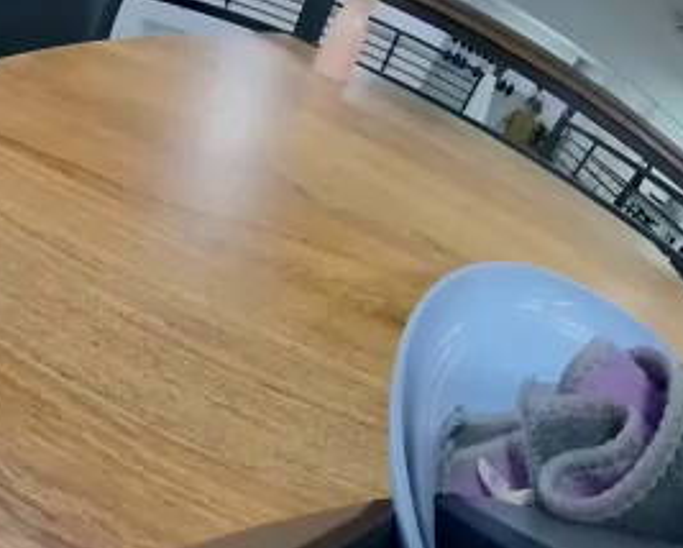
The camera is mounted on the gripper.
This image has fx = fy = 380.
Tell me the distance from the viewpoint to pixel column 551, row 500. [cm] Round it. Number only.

8

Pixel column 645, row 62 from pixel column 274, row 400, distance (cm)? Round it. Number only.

622

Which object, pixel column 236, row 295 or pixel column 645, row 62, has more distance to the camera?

pixel column 645, row 62

